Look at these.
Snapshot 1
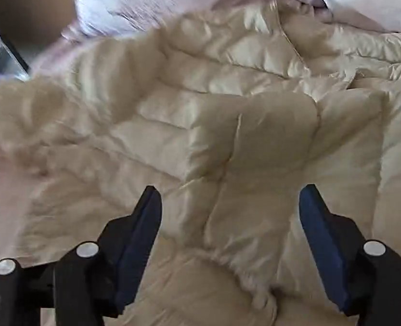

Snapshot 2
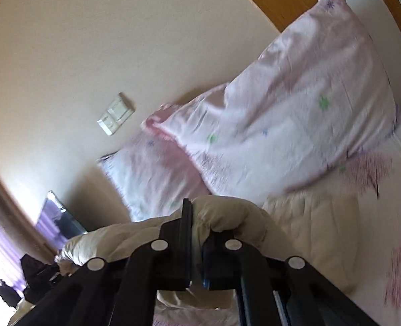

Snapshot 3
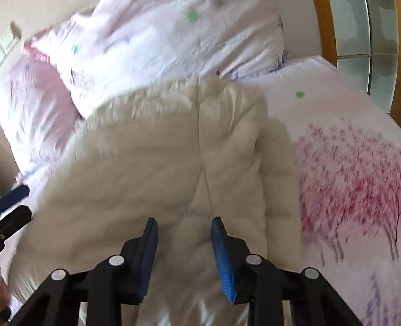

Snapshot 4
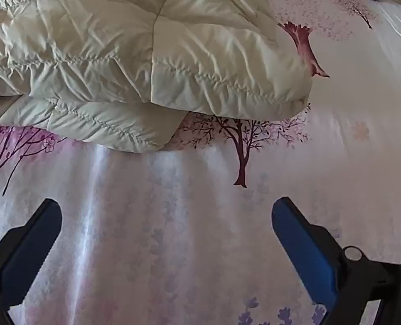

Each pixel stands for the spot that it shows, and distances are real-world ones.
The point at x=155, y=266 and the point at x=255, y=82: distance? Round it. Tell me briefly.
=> Approximately 4 in.
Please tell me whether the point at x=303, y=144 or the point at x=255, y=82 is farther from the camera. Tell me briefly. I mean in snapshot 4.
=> It's the point at x=303, y=144.
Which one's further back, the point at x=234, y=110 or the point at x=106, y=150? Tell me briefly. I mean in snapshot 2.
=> I'd go with the point at x=106, y=150.
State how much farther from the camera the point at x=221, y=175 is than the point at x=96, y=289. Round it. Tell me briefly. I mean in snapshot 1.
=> My estimate is 3 in.
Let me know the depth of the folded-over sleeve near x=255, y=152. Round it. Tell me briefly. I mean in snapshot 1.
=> Looks like 6 in.
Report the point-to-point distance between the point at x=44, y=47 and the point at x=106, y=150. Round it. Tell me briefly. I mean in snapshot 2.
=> Close to 23 in.
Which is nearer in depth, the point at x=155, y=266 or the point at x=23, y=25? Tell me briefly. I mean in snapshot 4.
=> Closer: the point at x=23, y=25
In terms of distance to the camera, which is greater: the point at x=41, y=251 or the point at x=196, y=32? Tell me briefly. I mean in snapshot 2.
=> The point at x=41, y=251 sits farther back.
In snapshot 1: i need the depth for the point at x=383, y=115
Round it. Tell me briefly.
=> Roughly 6 in from the viewpoint.
